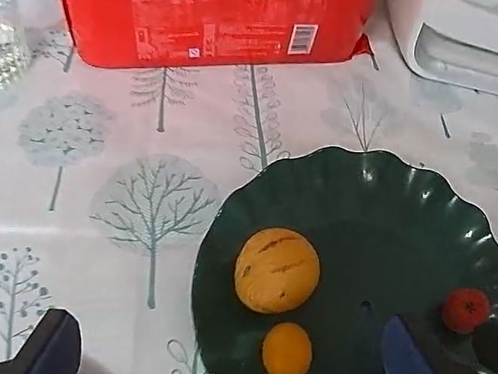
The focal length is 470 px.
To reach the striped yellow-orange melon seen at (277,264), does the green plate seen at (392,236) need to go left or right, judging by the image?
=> left
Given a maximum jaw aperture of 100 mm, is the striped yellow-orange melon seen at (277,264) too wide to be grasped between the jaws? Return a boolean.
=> false
